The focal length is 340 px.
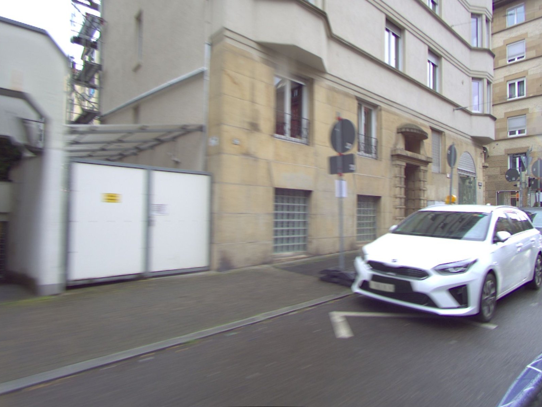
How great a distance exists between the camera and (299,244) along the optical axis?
9.03 m

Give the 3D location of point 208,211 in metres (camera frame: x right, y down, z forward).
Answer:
(-1.33, 0.16, 7.15)

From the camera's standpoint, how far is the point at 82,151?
896 cm

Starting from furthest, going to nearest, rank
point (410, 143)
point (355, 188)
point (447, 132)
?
point (447, 132) → point (410, 143) → point (355, 188)

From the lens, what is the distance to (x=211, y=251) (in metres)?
7.19

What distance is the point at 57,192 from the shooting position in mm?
5225

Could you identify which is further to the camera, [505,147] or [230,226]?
[505,147]

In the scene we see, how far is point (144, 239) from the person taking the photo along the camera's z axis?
6.21m

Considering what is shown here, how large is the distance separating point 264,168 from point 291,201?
127 centimetres

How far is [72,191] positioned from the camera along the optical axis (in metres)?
5.44

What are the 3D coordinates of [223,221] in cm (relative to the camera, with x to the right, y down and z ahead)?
(-100, 36, 705)

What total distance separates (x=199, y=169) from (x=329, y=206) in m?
3.72

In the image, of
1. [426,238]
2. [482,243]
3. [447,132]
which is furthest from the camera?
[447,132]

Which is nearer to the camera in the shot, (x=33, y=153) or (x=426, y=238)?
(x=426, y=238)

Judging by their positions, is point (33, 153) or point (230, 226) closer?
point (33, 153)

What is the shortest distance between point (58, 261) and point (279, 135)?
215 inches

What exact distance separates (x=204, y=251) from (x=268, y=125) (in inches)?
125

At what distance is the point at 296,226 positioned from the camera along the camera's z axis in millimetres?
8735

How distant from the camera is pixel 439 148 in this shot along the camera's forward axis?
14.5 meters

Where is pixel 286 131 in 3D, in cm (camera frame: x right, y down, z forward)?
(40, -178, 865)

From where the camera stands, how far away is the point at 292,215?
876 centimetres

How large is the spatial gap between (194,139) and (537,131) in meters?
32.3

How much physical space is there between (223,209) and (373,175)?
5.69 metres
